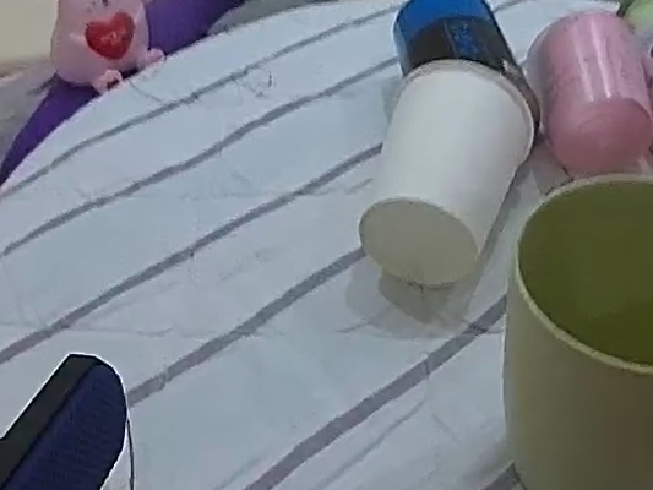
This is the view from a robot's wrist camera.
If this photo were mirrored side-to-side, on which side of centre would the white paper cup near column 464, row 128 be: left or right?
Left
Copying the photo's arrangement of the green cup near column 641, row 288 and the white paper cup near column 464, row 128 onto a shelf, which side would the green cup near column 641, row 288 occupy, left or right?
Right
